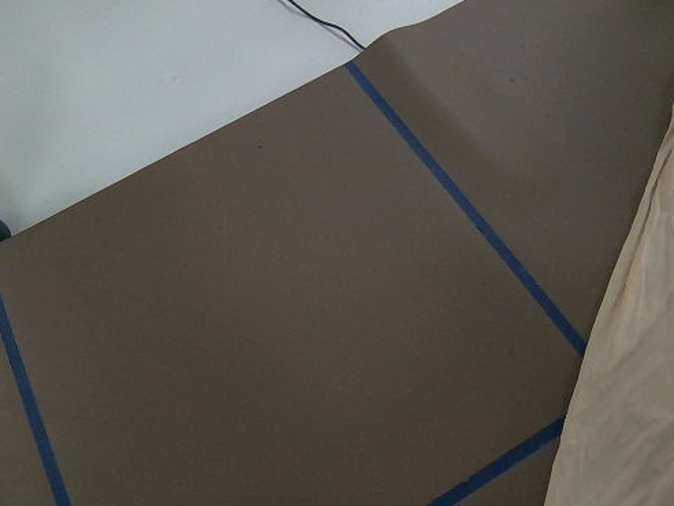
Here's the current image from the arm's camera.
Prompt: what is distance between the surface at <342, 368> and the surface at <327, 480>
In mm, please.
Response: 86 mm.

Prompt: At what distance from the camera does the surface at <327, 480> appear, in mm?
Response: 470 mm.

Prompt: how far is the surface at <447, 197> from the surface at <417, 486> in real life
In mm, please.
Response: 246 mm.

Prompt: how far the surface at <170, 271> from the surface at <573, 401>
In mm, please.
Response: 350 mm.

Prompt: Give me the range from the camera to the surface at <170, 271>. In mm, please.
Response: 565 mm.

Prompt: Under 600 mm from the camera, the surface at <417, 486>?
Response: Yes.

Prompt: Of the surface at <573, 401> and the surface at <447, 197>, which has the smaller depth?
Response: The surface at <573, 401>.

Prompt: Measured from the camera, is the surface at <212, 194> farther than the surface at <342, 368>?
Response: Yes.

